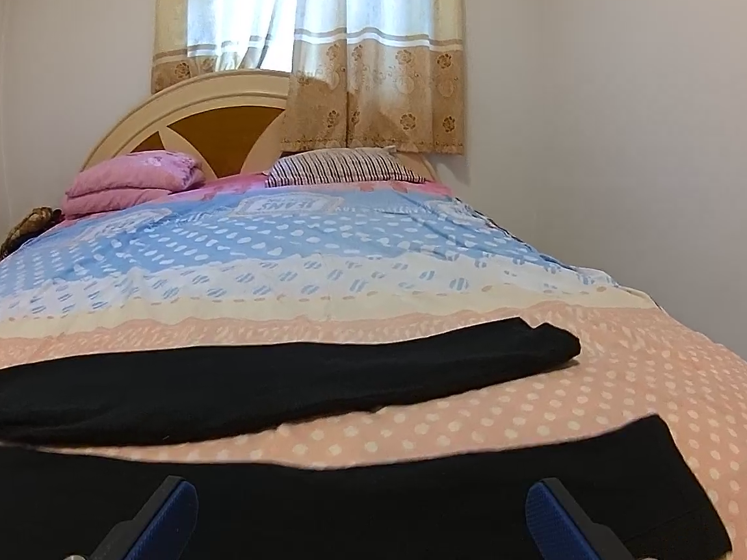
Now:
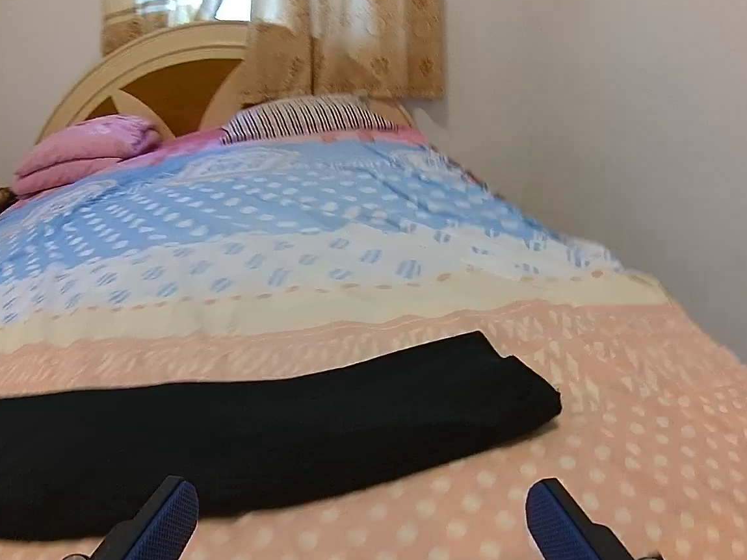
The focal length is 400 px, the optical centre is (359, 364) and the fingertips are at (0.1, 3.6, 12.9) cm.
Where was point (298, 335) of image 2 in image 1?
[384, 322]
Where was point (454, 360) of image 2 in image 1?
[503, 333]
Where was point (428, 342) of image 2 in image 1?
[482, 323]
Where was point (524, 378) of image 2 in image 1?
[556, 336]
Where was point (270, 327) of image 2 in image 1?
[360, 316]
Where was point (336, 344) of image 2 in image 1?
[416, 326]
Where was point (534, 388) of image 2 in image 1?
[561, 339]
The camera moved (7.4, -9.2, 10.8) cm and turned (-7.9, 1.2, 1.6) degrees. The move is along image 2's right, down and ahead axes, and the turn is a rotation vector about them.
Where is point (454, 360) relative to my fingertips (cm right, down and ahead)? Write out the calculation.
Same point in image 1: (503, 333)
Lens distortion: small
Corrected for the turn = (503, 333) rotated by (7.9, -1.2, -1.6) degrees = (495, 273)
Disparity in y = 273 − 360 = -87 px
Pixels from centre = 273 − 364 = -91 px
Depth = (focal length × move down − pixels from centre × move ahead) / disparity = (400 × (-9.2) − (-91) × 10.8) / (-87) = (-3680 − (-982.8)) / (-87) = -2697.2 / (-87) = 31.0 cm
Right of the camera = (x − centre x) × depth / focal length = (454 − 359) × 31.0 / 400 = 7.4 cm
Down from the camera = (y − centre y) × depth / focal length = (360 − 364) × 31.0 / 400 = -0.3 cm
Offset = (right, down, depth) − fingertips = (7.4, -0.3, 31.0) − (0.1, 3.6, 12.9) = (7.3, -3.9, 18.1) cm
Between the fingers? no
